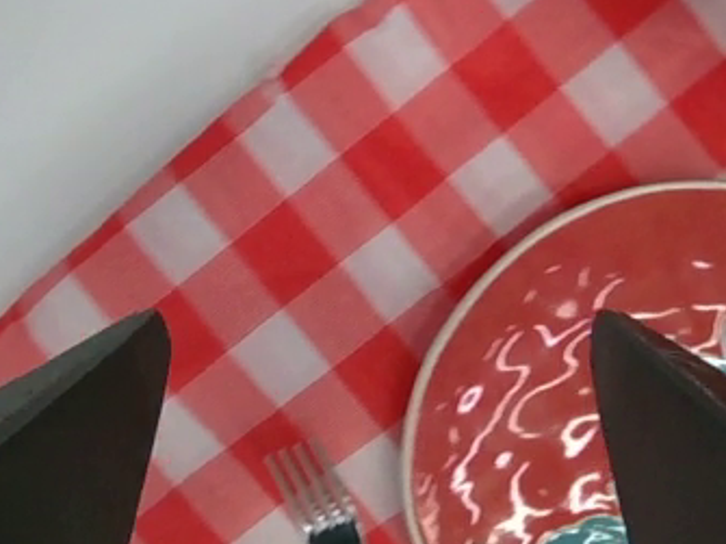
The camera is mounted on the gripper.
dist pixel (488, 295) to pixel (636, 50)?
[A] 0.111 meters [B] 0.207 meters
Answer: [A] 0.111 meters
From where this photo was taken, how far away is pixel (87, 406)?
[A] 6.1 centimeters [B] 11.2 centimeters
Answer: [B] 11.2 centimeters
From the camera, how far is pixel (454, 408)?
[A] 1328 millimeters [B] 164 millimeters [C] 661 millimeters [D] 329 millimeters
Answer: [D] 329 millimeters
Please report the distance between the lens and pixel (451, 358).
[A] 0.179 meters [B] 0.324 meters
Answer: [B] 0.324 meters
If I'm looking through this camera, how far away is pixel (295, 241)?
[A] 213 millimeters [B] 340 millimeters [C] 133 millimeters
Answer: [B] 340 millimeters
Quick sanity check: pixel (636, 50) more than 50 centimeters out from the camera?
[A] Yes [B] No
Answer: [B] No
